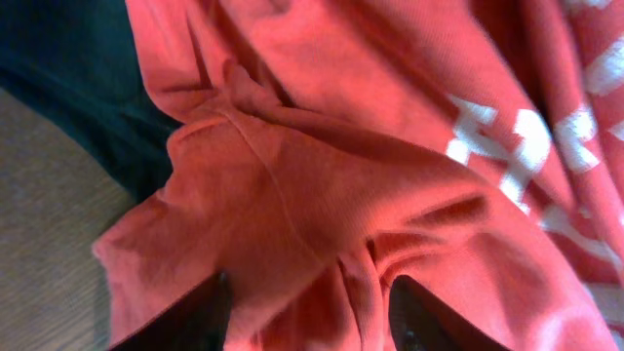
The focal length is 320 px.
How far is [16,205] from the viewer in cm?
14.1

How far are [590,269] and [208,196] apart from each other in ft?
0.460

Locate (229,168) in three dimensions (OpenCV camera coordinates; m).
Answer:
(-0.027, -0.002, 0.108)

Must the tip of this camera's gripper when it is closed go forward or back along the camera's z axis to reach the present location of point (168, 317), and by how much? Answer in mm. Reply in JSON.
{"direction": "back", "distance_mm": 30}

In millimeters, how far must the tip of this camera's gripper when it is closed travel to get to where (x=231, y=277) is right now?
24

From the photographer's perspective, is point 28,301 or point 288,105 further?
point 28,301

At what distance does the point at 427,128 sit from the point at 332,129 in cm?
3.2

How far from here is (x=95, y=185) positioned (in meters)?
0.142

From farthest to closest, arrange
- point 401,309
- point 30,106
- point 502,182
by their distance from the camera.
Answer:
point 30,106, point 502,182, point 401,309

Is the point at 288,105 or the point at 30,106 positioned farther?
the point at 30,106

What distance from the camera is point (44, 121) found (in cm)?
13.7

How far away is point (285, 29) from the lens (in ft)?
0.337

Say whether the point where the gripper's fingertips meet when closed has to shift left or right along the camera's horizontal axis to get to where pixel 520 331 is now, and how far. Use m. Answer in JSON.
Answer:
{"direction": "right", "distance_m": 0.068}

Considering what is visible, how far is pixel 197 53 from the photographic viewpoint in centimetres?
12.6

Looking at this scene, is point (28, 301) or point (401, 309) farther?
point (28, 301)

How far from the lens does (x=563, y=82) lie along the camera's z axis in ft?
0.305

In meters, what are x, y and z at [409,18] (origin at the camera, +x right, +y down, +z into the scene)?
(0.028, -0.044, 0.088)

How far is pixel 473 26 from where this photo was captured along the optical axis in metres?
0.088

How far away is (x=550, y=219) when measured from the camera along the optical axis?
0.371 feet

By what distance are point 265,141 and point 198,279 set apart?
49 millimetres

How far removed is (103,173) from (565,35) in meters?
0.178

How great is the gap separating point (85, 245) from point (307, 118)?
121 millimetres

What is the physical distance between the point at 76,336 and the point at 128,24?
0.145 m

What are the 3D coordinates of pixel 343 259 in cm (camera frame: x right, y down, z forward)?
(1.0, 2.4, 9.0)

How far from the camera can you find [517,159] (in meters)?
0.104

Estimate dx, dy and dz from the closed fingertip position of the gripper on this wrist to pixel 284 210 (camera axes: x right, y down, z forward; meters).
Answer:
(-0.007, -0.024, 0.001)

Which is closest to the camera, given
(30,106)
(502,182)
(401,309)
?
(401,309)
